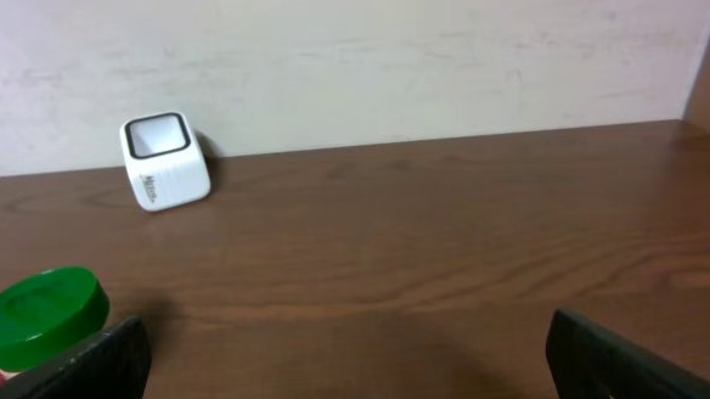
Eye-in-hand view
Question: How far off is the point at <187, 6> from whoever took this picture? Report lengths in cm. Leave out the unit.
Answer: 50.1

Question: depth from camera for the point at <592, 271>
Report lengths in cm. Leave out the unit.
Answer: 34.1

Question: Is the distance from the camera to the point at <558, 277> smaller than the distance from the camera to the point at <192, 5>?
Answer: yes

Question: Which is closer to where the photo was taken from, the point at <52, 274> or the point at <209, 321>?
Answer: point at <52, 274>

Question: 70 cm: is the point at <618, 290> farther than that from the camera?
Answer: no

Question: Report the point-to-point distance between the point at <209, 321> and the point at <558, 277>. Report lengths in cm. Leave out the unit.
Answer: 29.4

